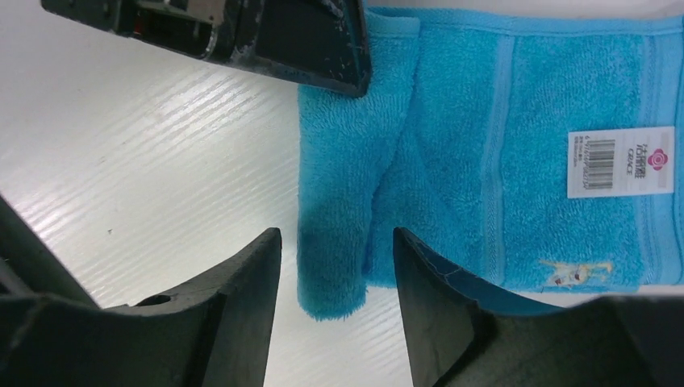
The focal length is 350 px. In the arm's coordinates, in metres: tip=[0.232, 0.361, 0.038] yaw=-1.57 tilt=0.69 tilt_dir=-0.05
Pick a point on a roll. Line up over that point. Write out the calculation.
Roll: at (335, 266)
Where the gripper would land: (336, 231)
Error right in the picture ≈ 0.000 m
Error up in the picture ≈ -0.015 m
Picture right, in the arm's axes = (cos(yaw), sin(yaw)) = (cos(-1.57), sin(-1.57)) = (0.001, -1.000)
Picture up, in the arm's axes = (-sin(yaw), cos(yaw)) = (1.000, 0.001)
Move = error right * picture right + error up * picture up = 0.000 * (0.001, -1.000) + (-0.015) * (1.000, 0.001) = (-0.015, 0.000) m
Goal = tip + move = (0.232, 0.361) + (-0.015, 0.000) = (0.217, 0.361) m
Length of the move = sqrt((-0.015)^2 + 0.000^2) = 0.015 m
Lined up before the move (within 0.02 m)? 0.015 < 0.02, so yes
